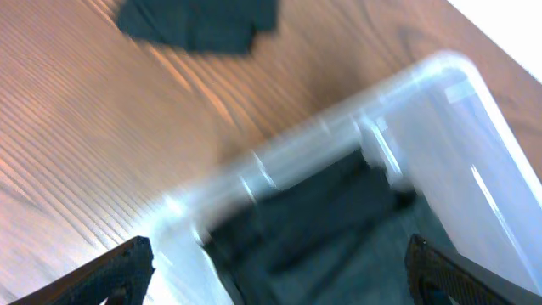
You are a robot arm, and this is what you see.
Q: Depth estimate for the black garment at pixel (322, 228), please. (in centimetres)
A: 28.2 centimetres, roughly.
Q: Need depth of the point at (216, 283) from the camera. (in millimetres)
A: That's 283 millimetres.
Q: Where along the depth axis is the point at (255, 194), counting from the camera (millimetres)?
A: Approximately 302 millimetres.
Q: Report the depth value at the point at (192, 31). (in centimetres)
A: That's 28.2 centimetres.
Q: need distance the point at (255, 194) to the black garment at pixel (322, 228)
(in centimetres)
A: roughly 7.9 centimetres
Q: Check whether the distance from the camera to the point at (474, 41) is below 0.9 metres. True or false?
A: True
